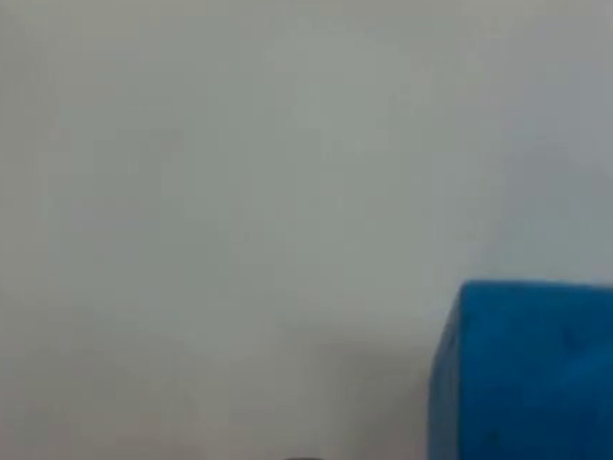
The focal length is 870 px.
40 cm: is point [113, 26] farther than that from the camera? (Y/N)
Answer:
N
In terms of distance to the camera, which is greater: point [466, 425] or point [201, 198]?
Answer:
Point [201, 198]
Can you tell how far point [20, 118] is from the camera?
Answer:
19.0 cm
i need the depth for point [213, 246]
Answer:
17.4 cm
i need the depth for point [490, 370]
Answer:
10.8 cm
